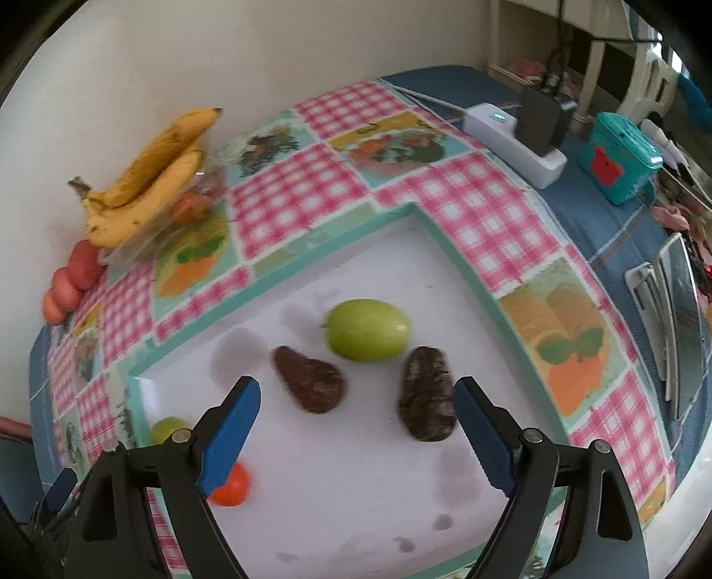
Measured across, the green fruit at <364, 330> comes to 4.9cm.
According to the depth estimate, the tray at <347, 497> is 15.0cm from the camera.
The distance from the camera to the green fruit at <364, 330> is 15.2cm.
